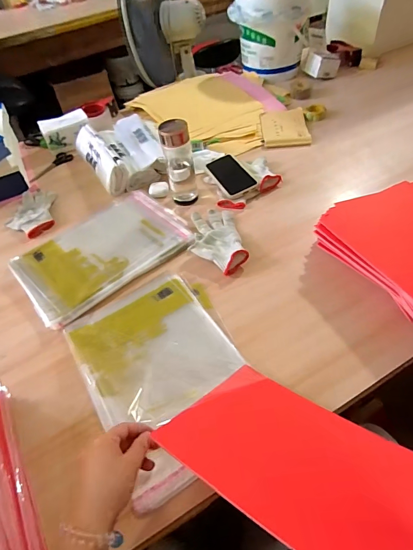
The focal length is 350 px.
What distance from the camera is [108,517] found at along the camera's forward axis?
33.1 cm

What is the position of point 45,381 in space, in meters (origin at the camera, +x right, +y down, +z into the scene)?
(-0.269, 0.179, 0.589)

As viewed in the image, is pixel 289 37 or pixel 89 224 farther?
pixel 289 37

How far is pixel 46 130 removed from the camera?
103.9cm

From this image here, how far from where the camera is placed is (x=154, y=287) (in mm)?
686

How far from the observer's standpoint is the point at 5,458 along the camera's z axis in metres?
0.461

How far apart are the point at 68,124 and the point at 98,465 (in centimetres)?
98.7

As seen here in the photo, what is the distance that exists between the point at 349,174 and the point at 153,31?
937mm

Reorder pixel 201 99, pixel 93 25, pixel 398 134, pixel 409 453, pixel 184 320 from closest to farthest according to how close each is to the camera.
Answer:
pixel 409 453, pixel 184 320, pixel 398 134, pixel 201 99, pixel 93 25

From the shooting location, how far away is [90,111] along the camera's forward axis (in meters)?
1.112

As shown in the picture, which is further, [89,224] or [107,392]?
[89,224]

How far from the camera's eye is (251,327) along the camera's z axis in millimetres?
610

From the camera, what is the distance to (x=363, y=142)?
0.954 meters

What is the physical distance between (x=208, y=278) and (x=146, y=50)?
1095 mm

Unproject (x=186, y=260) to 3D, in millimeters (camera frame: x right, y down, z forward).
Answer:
(-42, -29, 724)

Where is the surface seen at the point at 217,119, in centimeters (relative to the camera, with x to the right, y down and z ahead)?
(3.4, -48.0, 109.0)

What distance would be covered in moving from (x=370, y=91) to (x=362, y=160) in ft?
1.353

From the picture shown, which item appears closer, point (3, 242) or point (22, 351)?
point (22, 351)

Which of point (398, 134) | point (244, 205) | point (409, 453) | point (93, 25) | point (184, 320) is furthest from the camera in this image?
point (93, 25)

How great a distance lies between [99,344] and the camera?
61.5cm

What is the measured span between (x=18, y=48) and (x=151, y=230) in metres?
2.025

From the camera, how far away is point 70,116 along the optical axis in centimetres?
109.3

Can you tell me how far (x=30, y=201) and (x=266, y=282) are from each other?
2.177 ft
